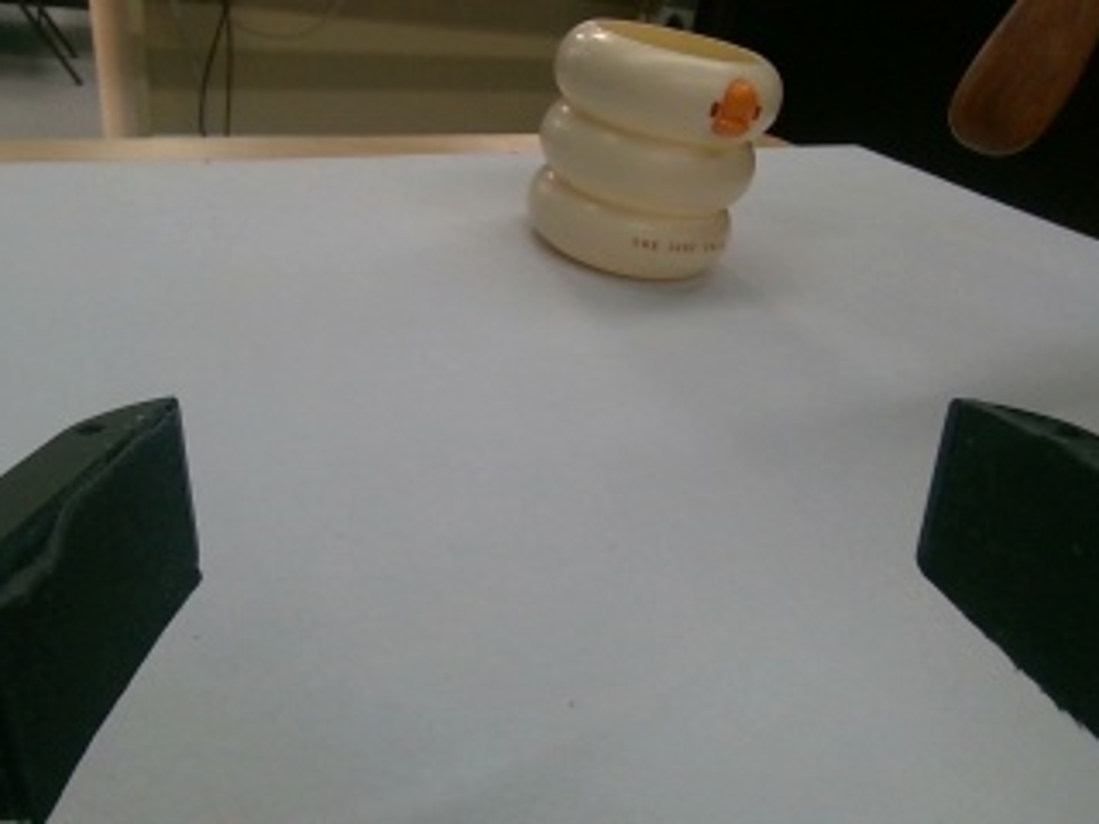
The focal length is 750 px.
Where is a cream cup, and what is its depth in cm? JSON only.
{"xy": [647, 173], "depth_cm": 32.4}
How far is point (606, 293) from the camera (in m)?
0.342
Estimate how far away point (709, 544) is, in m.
0.215
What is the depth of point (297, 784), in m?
0.142
